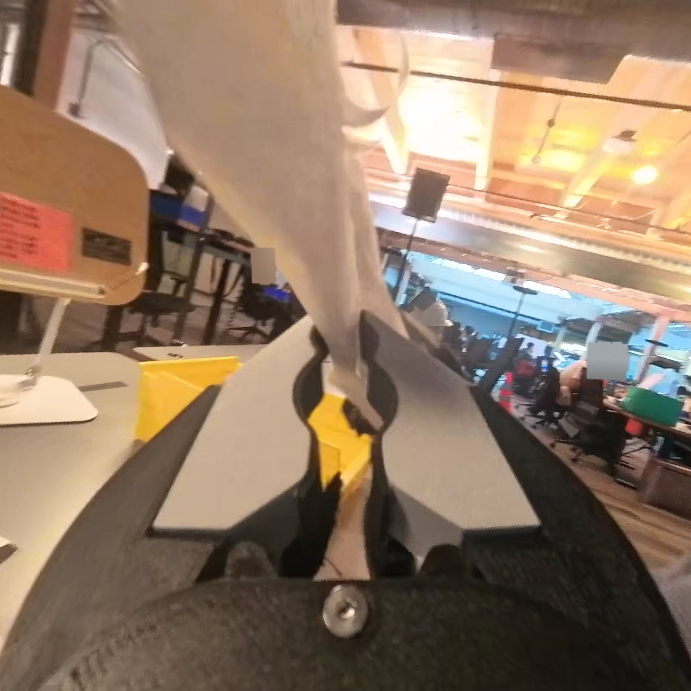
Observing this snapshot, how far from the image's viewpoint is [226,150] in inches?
2.98

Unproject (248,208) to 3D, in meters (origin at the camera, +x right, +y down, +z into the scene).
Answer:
(-0.021, -0.029, 0.084)

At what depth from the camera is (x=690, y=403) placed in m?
3.991

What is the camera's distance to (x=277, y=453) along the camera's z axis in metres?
0.077

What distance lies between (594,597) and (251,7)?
0.105 m

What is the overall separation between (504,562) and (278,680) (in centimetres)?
3.6

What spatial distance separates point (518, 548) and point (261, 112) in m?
0.088

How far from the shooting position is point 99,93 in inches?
180.28

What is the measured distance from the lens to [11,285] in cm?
45.4

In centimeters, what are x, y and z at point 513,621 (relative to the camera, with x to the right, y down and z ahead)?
(2.2, 3.6, 4.8)

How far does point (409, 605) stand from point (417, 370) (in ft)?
0.192

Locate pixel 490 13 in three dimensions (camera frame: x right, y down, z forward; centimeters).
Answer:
(77.9, -177.3, 206.4)

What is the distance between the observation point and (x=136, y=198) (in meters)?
0.595

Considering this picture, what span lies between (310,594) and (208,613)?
0.013 m

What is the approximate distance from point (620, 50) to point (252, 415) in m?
2.872

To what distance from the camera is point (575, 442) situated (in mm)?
4439

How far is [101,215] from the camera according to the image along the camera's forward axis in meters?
0.551

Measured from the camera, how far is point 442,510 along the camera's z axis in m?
0.066
